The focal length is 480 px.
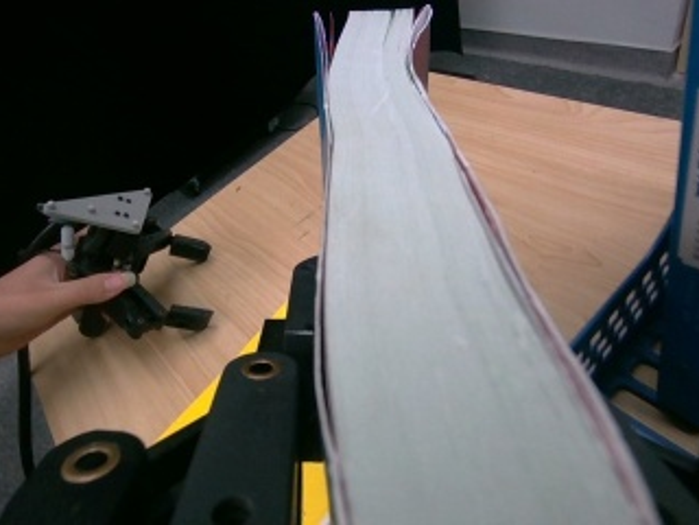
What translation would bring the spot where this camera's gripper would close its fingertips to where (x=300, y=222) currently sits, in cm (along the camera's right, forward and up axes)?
(-5.8, 39.5, 5.0)

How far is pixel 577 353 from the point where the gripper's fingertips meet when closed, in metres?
0.179

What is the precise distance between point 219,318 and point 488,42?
5.590 feet

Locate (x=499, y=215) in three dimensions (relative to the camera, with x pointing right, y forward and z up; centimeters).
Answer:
(13.4, 43.2, 4.2)

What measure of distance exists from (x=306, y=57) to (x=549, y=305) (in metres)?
1.603

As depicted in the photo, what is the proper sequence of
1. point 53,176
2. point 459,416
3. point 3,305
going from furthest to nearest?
point 53,176, point 3,305, point 459,416

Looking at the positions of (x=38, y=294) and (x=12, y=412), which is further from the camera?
(x=12, y=412)

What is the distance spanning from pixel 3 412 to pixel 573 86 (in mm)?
2000

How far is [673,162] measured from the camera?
416 mm

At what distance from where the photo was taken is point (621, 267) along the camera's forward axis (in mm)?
363

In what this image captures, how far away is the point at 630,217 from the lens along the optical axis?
1.283 ft

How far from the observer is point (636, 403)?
295 millimetres

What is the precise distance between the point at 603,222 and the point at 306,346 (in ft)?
1.251

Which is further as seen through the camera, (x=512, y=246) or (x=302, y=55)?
(x=302, y=55)

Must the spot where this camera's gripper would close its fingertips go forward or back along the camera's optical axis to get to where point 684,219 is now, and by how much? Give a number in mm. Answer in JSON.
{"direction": "forward", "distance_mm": 83}

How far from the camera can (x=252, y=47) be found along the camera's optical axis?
1551 mm

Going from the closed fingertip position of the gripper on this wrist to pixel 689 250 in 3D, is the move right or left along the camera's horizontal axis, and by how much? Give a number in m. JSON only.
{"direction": "right", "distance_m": 0.138}

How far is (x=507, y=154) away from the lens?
484 mm

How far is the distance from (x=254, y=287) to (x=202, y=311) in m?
0.057

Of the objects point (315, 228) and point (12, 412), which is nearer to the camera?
point (315, 228)

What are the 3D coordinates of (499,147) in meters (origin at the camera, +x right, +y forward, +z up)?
(0.154, 0.495, 0.119)

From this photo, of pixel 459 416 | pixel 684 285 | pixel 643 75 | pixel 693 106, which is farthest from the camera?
pixel 643 75

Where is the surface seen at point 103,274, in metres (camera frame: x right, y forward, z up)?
(-0.213, 0.403, -0.010)

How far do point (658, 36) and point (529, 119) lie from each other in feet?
3.933

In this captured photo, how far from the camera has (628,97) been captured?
4.591 ft

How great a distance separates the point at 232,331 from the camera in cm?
43.2

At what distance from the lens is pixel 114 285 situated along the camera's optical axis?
39.7cm
